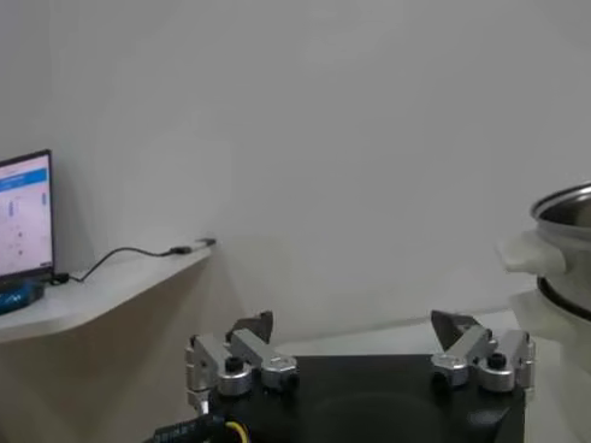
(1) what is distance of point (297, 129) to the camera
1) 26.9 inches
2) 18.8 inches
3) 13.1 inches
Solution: 1)
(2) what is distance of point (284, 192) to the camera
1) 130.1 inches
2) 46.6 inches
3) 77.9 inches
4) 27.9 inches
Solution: 4)
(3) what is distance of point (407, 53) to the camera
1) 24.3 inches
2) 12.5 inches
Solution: 1)
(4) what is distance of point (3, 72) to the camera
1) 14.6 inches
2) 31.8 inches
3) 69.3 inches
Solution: 2)
